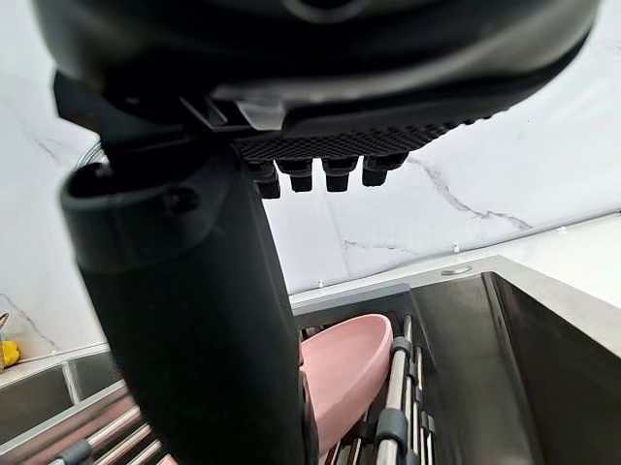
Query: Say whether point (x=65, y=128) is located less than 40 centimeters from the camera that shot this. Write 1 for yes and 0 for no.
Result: 0
